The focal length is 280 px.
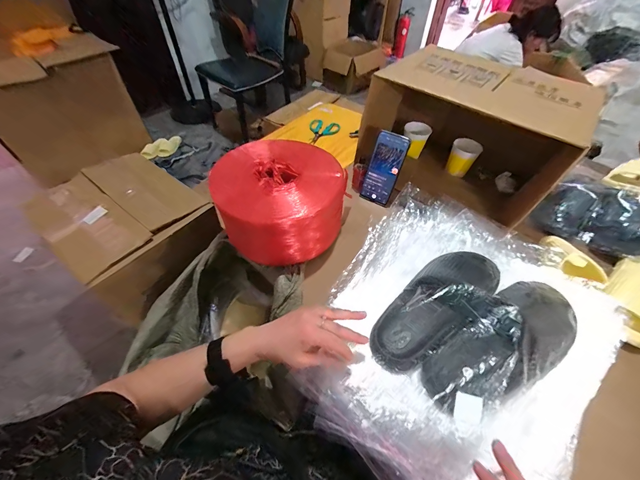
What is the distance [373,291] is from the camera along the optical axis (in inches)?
19.94

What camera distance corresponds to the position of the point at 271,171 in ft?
1.73

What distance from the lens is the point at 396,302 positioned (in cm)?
45.5

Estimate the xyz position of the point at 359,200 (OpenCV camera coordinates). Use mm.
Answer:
(102, -101, 710)

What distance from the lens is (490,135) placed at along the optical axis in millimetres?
726

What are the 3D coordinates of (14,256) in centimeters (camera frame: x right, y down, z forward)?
(-147.9, 7.9, 133.5)

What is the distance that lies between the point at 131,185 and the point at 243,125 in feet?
3.90

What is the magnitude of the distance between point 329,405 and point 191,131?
2.14 m

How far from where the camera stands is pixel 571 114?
19.42 inches

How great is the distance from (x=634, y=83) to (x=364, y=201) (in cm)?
234.2

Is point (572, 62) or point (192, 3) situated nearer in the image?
point (192, 3)

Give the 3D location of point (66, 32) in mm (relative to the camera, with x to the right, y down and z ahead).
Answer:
(-902, -739, 980)

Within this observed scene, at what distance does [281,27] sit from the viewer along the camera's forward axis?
1.79m

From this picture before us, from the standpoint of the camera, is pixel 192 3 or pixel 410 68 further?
pixel 192 3

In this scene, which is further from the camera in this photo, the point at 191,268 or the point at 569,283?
the point at 191,268

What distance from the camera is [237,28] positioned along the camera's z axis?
7.420 feet

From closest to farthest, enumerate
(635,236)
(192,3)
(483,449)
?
(483,449)
(635,236)
(192,3)

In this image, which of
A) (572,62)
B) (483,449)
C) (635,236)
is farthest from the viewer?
(572,62)

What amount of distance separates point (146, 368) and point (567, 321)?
0.62 metres

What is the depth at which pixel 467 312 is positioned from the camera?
1.321 feet

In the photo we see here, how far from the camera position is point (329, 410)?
39.2 centimetres

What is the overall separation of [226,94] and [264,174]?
1874mm

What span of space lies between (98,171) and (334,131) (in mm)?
720
